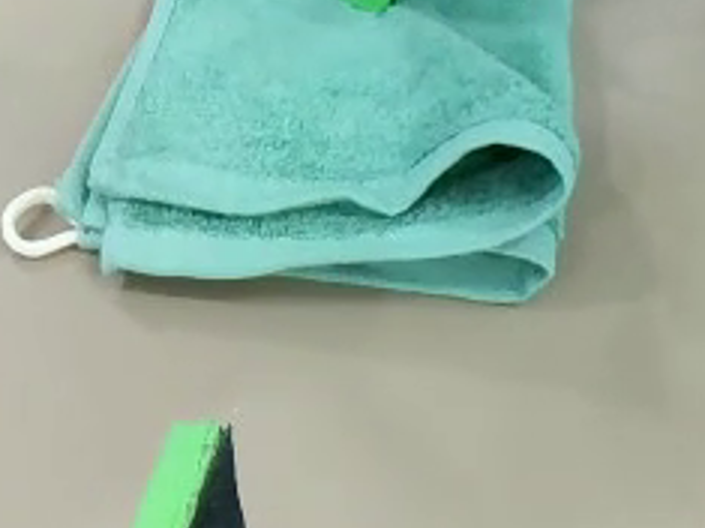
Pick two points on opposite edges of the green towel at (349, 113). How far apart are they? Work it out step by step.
Physical size ≈ 17.1 cm
Edge pixels: (113, 95), (574, 131)
Size in pixels = √((574 - 113)² + (131 - 95)²) = 462 px
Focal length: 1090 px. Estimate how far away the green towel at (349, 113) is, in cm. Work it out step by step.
Distance = focal length × physical size / size in pixels = 1090 × 17.1 / 462 = 40.3 cm
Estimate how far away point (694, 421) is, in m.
0.345
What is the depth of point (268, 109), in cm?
39.2
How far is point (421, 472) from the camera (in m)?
0.322
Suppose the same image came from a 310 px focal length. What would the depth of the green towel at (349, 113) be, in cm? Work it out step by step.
Distance = focal length × physical size / size in pixels = 310 × 17.1 / 462 = 11.5 cm
